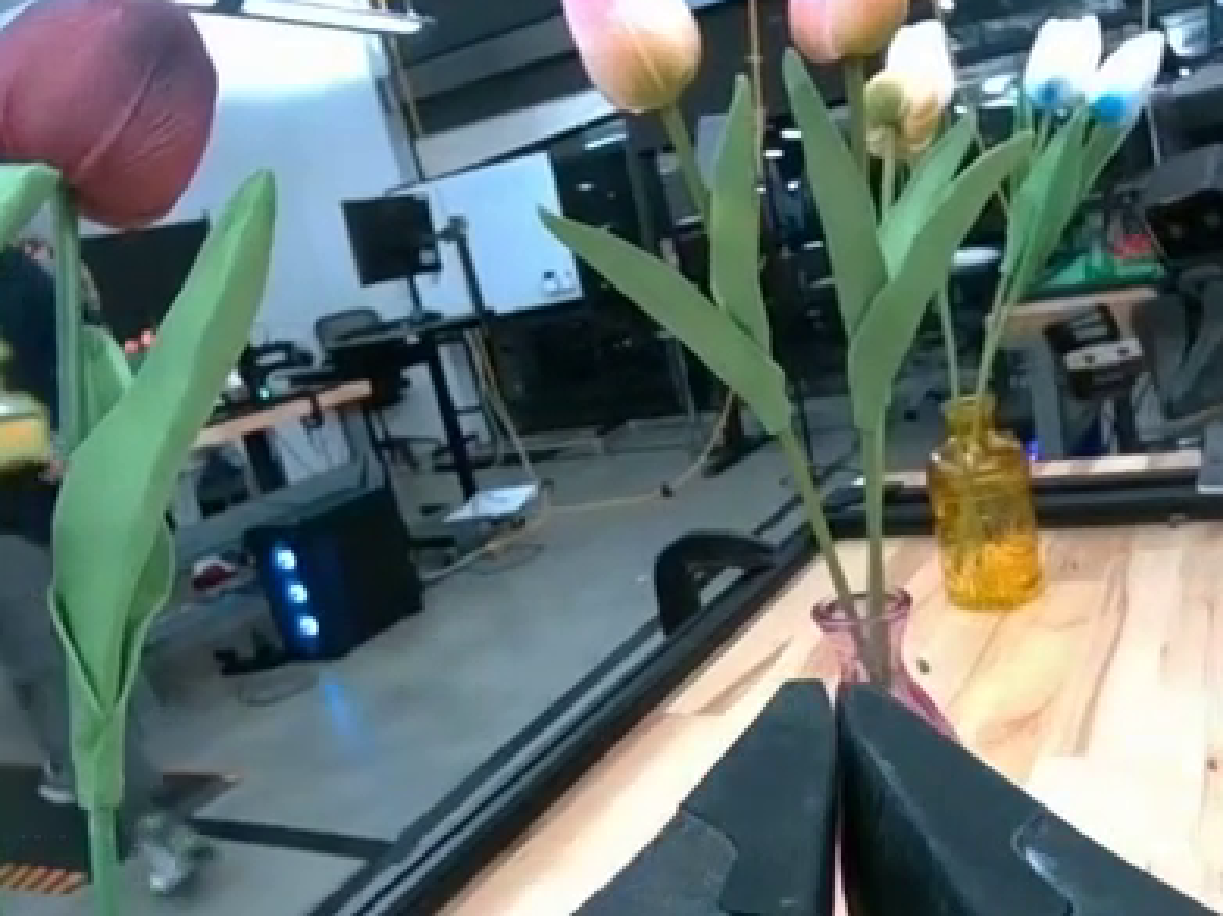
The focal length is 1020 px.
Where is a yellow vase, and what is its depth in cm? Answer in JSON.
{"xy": [980, 467], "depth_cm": 62.2}
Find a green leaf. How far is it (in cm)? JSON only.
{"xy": [633, 267], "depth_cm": 30.2}
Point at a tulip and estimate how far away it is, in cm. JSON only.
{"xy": [645, 79], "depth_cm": 26.8}
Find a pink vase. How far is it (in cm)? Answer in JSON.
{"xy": [833, 623], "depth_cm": 37.6}
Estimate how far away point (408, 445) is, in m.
5.335
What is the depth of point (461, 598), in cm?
396.7
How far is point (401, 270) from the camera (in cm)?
416.2
